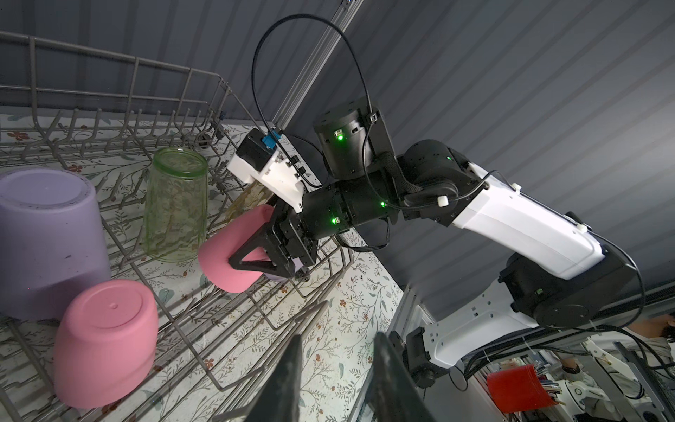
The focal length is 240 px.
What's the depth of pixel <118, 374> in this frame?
22.1 centimetres

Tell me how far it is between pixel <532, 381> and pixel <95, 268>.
105.7 centimetres

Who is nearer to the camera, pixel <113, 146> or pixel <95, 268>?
pixel <95, 268>

